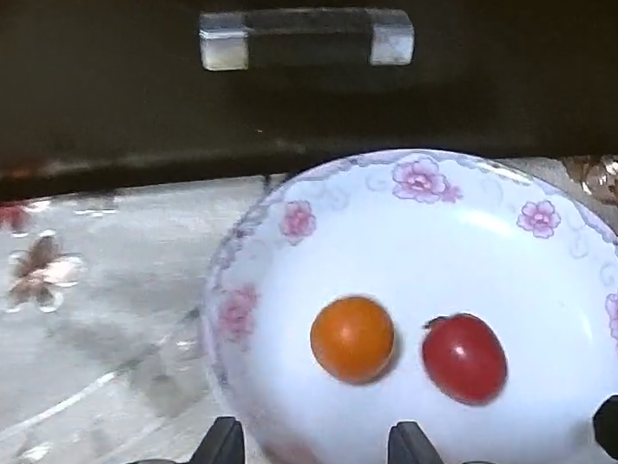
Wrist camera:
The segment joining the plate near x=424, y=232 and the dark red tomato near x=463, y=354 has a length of 7.3 cm.
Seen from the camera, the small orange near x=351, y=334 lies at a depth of 23.7 cm.
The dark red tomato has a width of 3.1 cm.
